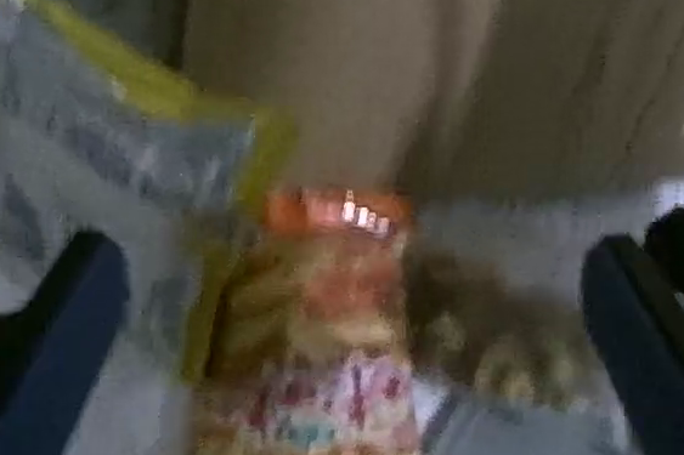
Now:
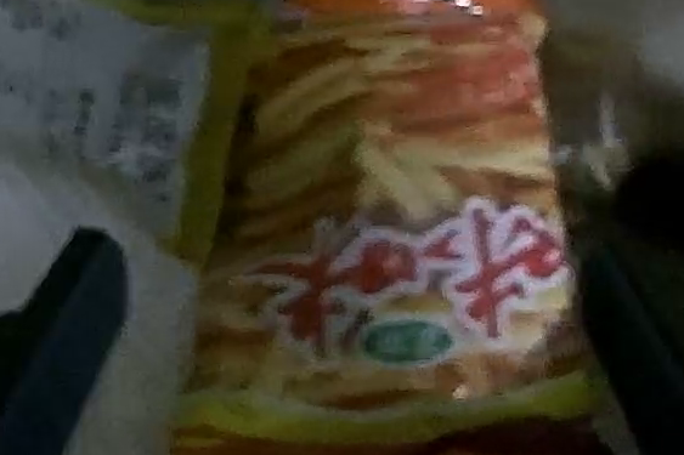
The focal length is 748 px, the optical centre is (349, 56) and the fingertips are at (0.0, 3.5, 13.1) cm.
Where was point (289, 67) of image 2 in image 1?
[249, 274]
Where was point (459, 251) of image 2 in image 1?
[344, 384]
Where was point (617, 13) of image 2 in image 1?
[475, 241]
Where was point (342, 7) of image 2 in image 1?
[282, 233]
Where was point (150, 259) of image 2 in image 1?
[165, 379]
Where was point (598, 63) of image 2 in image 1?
[450, 280]
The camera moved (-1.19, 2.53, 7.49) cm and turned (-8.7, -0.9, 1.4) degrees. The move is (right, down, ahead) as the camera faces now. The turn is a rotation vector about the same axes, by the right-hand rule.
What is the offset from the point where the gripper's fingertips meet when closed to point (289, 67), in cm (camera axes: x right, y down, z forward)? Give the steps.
Match in image 1: (249, 274)
Lens distortion: too large to triangulate
Estimated depth ≈ 11.5 cm
Right of the camera = (x - centre x) × depth / focal length = (289 - 349) × 11.5 / 748 = -0.9 cm
Down from the camera = (y - centre y) × depth / focal length = (67 - 56) × 11.5 / 748 = 0.2 cm
Offset = (right, down, depth) - fingertips = (-0.9, 0.2, 11.5) - (0.0, 3.5, 13.1) = (-0.9, -3.3, -1.6) cm
Between the fingers? no
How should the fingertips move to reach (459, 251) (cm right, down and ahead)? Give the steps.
Match in image 1: (344, 384)
Lens distortion: significant, but it mostly cancels in the depth
Without the rotation = (344, 384) rotated by (8.7, 0.9, -1.4) degrees = (362, 256)
Shift in x = 362 - 459 = -97 px
Pixels from centre = 362 - 349 = 13 px
Depth = (focal length × move right - pixels from centre × move ahead) / shift = (748 × (-1.19) - 13 × 7.49) / (-97) = (-890.12 - 97.37) / (-97) = -987.49 / (-97) = 10.2 cm
Right of the camera = (x - centre x) × depth / focal length = (459 - 349) × 10.2 / 748 = 1.5 cm
Down from the camera = (y - centre y) × depth / focal length = (251 - 56) × 10.2 / 748 = 2.7 cm
Offset = (right, down, depth) - fingertips = (1.5, 2.7, 10.2) - (0.0, 3.5, 13.1) = (1.5, -0.8, -2.9) cm
Between the fingers? maybe
